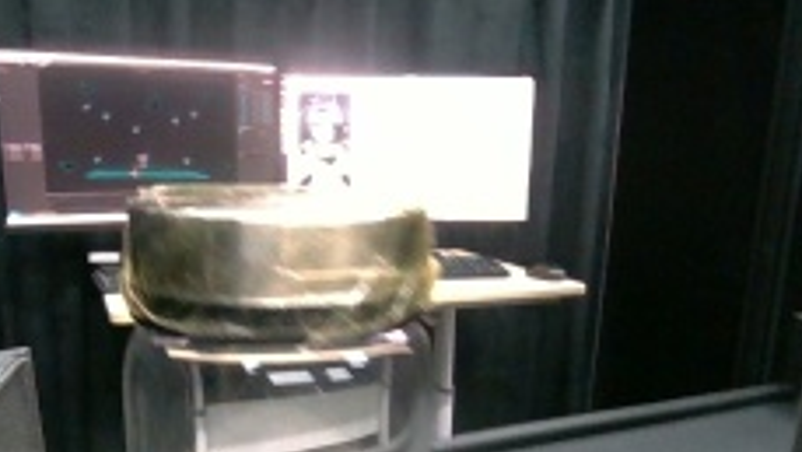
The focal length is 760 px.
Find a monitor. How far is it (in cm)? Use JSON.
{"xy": [117, 124], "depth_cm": 173.7}
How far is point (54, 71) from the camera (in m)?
1.658
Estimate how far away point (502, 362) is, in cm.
219.0
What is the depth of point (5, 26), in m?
1.780
